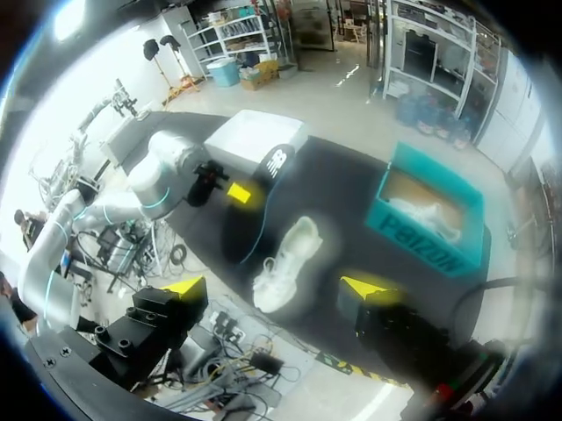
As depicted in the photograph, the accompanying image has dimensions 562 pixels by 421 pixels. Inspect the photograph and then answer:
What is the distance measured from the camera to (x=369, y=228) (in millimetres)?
544

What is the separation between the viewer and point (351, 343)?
1.298 feet

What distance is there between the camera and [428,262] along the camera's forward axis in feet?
1.401

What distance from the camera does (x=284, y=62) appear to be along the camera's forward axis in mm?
2649

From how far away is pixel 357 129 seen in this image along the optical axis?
6.073 feet

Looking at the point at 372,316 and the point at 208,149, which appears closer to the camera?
the point at 372,316

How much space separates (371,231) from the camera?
53.7 cm

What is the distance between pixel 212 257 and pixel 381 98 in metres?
3.025

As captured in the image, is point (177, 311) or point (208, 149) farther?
point (208, 149)

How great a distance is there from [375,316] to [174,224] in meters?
0.815

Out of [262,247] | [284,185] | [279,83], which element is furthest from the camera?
[279,83]

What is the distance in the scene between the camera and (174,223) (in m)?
0.722

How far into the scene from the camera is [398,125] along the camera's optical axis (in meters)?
1.776

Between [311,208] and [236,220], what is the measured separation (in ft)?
1.086

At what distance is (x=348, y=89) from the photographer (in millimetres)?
2325

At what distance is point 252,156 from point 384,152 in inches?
64.10

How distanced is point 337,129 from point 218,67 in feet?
9.056

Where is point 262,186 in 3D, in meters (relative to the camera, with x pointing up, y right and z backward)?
(0.049, -0.025, -0.347)

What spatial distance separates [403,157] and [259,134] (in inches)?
22.62

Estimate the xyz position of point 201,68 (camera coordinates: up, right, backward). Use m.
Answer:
(3.801, -1.945, -3.518)

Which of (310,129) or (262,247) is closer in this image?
(262,247)

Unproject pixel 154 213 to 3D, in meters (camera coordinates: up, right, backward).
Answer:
(-0.003, -0.345, -0.454)

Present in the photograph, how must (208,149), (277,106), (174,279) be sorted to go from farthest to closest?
(277,106) > (174,279) > (208,149)
